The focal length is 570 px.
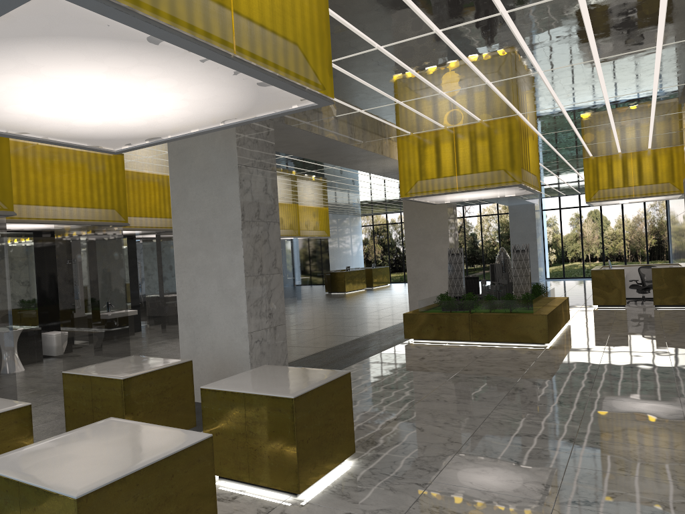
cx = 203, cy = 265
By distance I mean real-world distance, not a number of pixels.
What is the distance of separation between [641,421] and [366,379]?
4756 millimetres

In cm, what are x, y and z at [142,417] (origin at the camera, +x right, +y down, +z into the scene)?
(-87, 213, 802)

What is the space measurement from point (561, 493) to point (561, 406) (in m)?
3.77

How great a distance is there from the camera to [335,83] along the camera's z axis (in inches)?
427

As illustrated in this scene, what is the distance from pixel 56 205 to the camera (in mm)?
14593

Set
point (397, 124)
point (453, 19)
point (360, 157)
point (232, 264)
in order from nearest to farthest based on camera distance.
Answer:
point (453, 19)
point (232, 264)
point (397, 124)
point (360, 157)

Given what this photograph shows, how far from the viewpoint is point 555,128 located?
16.4 metres

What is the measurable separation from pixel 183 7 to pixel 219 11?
0.43m

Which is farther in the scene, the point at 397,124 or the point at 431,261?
the point at 431,261

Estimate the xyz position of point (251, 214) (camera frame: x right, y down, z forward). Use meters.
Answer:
(0.87, -0.93, 10.42)

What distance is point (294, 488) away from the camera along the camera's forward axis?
6.20 metres

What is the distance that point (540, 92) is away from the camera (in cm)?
1227

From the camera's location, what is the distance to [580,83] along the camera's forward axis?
38.7 feet

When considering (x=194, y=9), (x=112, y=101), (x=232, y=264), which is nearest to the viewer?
(x=194, y=9)

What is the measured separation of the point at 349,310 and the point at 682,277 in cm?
1231

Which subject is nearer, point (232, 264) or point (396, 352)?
point (232, 264)

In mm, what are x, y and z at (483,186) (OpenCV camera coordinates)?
(7329, -2071, 14918)

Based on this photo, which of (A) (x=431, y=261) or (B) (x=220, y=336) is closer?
(B) (x=220, y=336)

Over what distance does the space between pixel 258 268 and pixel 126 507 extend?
6809 mm

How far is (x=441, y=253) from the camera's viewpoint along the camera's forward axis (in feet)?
69.8

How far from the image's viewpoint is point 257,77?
463 cm

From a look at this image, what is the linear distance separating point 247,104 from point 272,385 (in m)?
3.26

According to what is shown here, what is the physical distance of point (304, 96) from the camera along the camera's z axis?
5258 millimetres
